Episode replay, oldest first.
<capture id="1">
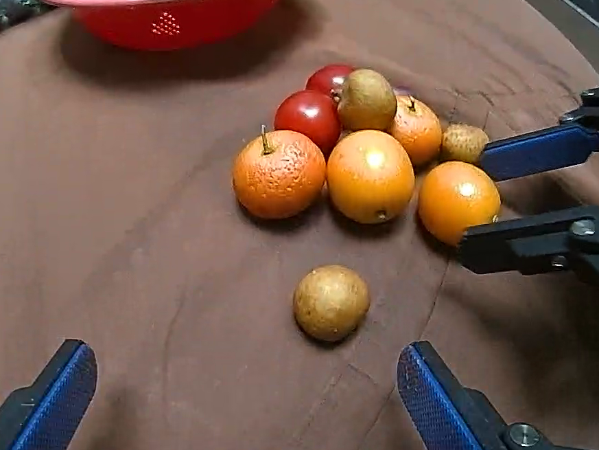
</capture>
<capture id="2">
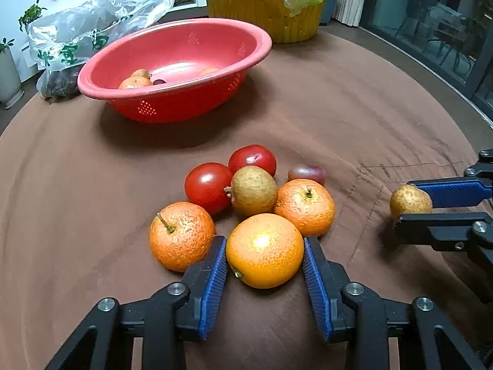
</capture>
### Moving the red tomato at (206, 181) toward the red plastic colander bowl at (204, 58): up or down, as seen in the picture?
up

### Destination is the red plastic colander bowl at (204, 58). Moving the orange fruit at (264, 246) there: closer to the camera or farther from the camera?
farther

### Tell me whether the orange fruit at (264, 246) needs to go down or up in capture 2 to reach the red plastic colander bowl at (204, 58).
up

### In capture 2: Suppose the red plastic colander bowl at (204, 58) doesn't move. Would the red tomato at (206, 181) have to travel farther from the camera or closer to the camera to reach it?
farther

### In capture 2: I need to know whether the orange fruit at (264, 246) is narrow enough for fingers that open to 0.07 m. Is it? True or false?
true

